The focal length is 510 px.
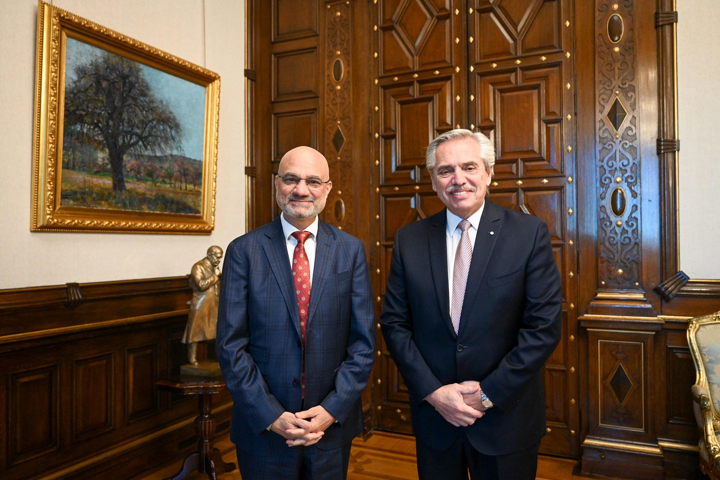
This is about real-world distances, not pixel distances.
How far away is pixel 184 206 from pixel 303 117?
4.40ft

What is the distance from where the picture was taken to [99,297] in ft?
9.87

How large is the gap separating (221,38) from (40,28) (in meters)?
1.59

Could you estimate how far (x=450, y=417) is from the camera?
1829 mm

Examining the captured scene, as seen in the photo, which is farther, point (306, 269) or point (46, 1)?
point (46, 1)

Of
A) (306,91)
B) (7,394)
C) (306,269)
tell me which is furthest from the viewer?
(306,91)

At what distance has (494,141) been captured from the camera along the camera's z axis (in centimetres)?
372

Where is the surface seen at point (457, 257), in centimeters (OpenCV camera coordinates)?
(38, 7, 199)

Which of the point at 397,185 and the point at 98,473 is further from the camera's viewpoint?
the point at 397,185

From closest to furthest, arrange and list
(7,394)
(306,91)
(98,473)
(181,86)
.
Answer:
(7,394), (98,473), (181,86), (306,91)

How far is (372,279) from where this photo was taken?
404 centimetres

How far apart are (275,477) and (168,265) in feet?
7.01

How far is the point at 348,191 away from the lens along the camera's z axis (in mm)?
4176

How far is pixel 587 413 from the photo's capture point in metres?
3.46

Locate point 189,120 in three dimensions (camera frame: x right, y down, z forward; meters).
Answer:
(-1.25, -0.87, 3.71)

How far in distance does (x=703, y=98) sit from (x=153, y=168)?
3.60 m

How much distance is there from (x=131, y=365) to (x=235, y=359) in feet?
6.03

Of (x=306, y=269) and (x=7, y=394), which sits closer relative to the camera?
(x=306, y=269)

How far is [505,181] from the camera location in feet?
12.1

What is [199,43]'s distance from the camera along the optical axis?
3859 mm

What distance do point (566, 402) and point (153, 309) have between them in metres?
2.90

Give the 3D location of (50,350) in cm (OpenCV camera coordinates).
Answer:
(-170, 61, 278)

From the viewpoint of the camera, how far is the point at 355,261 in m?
2.02
